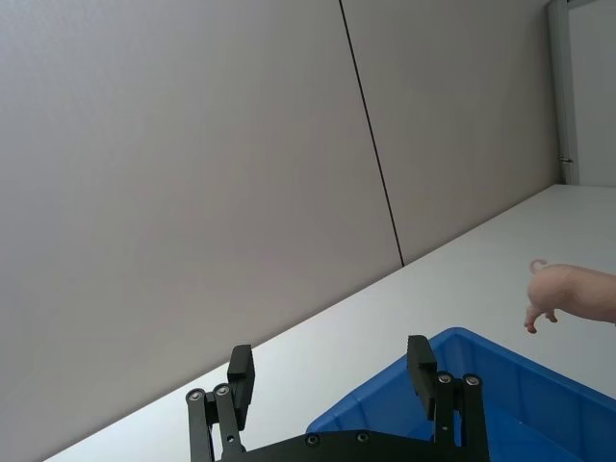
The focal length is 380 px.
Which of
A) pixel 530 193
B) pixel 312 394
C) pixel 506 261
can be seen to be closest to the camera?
pixel 312 394

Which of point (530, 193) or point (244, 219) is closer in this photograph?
point (244, 219)

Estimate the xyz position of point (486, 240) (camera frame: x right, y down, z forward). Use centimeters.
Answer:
(30.5, 2.5, 65.1)

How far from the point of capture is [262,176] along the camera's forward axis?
525 mm

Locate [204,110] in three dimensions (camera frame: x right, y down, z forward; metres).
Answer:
(-0.133, -0.146, 0.480)

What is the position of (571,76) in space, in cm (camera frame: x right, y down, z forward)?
(48.1, -27.4, 69.0)

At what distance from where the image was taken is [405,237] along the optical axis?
2.135 feet

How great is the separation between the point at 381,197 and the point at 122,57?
16.03 inches

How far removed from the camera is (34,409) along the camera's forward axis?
0.445 meters

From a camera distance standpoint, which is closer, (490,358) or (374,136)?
(490,358)

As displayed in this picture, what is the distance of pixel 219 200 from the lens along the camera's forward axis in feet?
1.656

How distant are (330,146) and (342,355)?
0.961 feet

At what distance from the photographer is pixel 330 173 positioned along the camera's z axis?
22.39 inches

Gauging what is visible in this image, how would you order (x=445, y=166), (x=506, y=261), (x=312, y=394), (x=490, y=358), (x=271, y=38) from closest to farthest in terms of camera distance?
(x=490, y=358) → (x=312, y=394) → (x=271, y=38) → (x=506, y=261) → (x=445, y=166)

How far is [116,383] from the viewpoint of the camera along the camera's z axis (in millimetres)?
481

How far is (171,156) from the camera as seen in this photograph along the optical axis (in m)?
0.472

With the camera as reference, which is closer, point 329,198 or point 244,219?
point 244,219

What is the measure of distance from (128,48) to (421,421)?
50.2cm

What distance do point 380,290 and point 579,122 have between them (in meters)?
0.507

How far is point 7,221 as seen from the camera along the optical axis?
408mm

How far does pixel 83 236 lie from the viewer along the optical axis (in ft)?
1.449

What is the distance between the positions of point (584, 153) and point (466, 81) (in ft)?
0.939

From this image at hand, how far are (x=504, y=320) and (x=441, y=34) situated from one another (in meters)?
0.456
